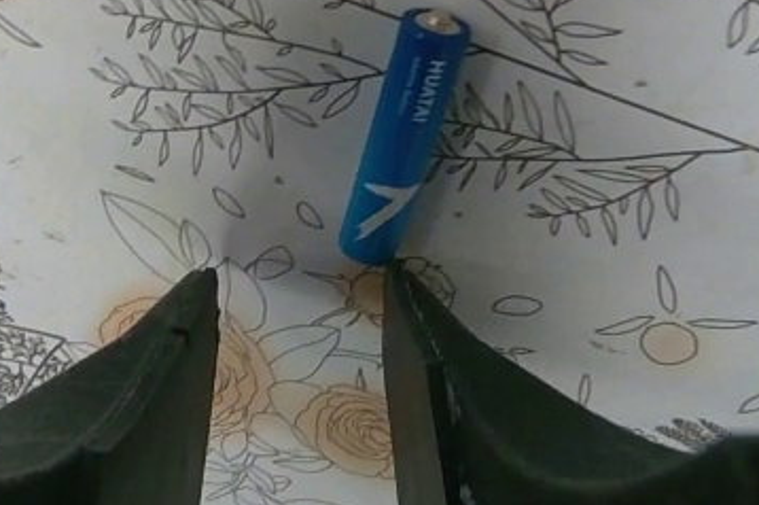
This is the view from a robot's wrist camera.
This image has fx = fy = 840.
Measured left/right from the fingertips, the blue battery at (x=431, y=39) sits 1.9 centimetres right.
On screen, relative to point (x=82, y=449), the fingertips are higher.
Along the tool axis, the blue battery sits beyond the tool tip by 1.1 centimetres.
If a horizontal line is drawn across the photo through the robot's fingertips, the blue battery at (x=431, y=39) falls above it.
